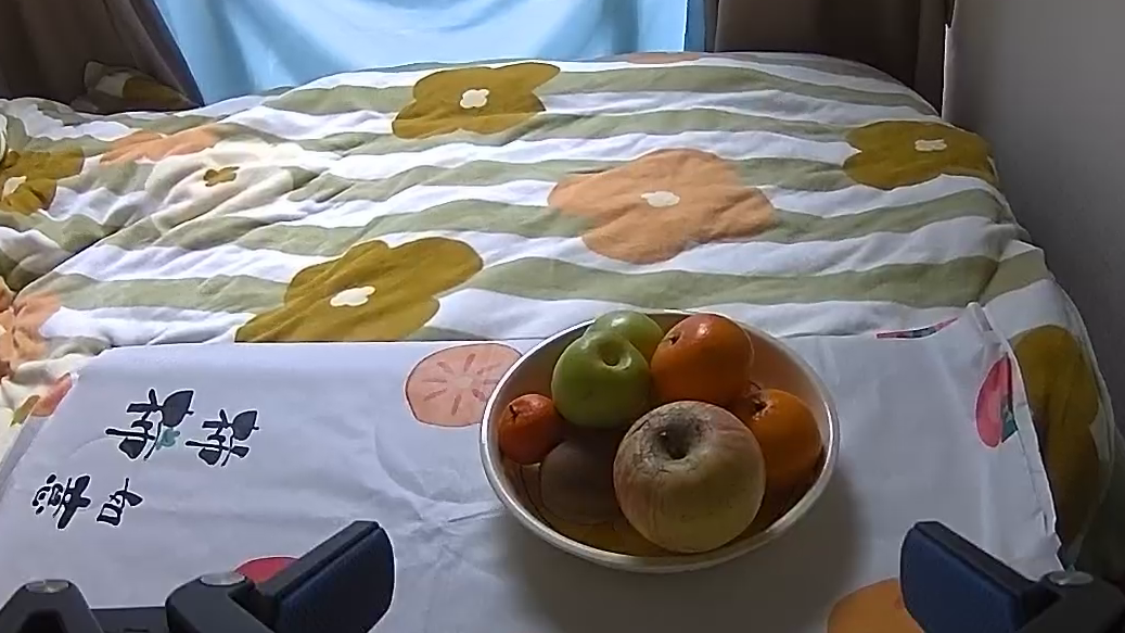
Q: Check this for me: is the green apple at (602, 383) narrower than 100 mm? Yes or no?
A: yes
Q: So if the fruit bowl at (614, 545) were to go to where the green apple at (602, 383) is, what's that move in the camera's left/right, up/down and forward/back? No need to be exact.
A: left 6 mm, up 83 mm, forward 17 mm
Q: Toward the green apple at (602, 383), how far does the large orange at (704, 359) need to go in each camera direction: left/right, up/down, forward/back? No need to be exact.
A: left 54 mm, down 13 mm, back 0 mm
